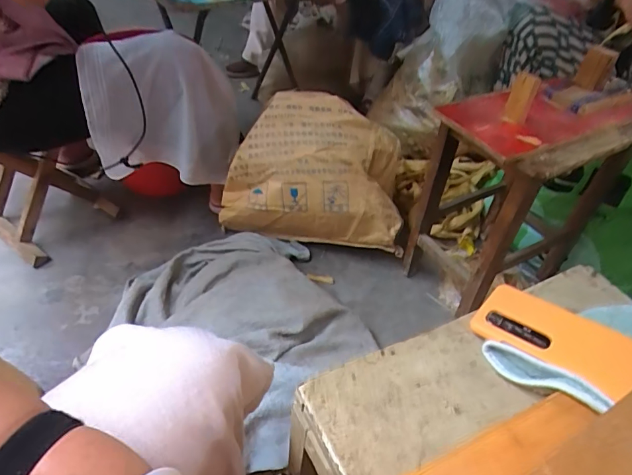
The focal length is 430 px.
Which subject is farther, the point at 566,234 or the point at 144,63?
the point at 566,234

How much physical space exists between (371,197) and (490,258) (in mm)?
308

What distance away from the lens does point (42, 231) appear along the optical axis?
1.076m

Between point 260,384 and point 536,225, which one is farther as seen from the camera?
point 536,225

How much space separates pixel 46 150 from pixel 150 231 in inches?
12.12

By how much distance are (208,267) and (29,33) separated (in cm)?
56.1

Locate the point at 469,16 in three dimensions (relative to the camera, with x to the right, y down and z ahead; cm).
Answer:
(46.6, -67.1, 129.6)

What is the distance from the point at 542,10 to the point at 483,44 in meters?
0.193

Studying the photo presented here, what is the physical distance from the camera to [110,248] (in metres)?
1.093

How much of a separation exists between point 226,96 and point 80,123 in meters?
0.293

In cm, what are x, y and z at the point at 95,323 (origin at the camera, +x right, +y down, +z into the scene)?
(-47.9, 18.6, 92.5)

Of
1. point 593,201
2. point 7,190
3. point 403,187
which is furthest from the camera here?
point 403,187

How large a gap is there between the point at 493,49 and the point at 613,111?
611 millimetres

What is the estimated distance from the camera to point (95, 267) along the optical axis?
3.344 ft

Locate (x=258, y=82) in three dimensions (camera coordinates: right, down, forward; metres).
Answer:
(-0.256, -0.690, 1.902)

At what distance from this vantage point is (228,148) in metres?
1.035

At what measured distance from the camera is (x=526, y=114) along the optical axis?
73.6 cm

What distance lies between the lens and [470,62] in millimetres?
1295

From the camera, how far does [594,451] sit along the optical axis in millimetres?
185

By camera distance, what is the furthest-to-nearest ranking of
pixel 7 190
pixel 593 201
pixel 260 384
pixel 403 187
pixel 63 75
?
pixel 403 187, pixel 7 190, pixel 593 201, pixel 63 75, pixel 260 384

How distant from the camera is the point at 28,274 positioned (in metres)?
1.007

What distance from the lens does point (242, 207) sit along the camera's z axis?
1.028 meters

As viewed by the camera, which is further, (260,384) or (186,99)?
(186,99)
